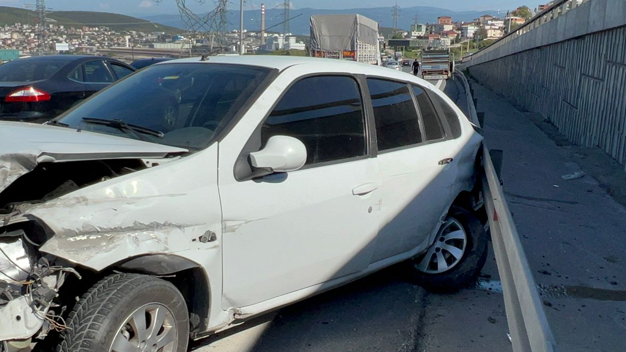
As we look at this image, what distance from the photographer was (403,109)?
478 centimetres

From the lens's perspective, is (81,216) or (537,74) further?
(537,74)

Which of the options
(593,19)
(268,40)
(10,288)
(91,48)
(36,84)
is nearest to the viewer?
(10,288)

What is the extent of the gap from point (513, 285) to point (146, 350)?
183 cm

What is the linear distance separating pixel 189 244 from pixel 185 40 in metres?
51.7

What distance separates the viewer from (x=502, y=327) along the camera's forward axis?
4.57 m

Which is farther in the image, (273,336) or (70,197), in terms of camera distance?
(273,336)

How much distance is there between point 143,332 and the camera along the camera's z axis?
3031mm

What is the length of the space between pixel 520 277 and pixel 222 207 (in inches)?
57.9

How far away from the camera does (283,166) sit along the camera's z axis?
3395mm

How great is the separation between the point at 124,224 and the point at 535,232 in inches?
206

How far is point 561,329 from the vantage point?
4635 mm

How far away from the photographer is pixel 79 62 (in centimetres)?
1048

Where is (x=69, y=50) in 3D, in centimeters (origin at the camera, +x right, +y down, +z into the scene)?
(-1152, -595, 3010)

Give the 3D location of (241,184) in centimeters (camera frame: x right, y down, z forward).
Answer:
(-38, 5, 343)

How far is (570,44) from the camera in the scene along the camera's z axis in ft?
53.8

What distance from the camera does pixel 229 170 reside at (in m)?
3.40

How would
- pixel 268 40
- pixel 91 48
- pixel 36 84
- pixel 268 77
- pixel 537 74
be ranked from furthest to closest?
pixel 268 40
pixel 91 48
pixel 537 74
pixel 36 84
pixel 268 77

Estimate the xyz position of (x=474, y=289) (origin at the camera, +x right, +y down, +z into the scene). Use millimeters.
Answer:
(1297, 923, 5294)

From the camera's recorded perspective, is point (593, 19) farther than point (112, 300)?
Yes

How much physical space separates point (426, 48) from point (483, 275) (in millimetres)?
71179

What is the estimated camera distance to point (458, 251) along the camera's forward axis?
5.14 m

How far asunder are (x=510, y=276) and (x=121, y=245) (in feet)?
6.55
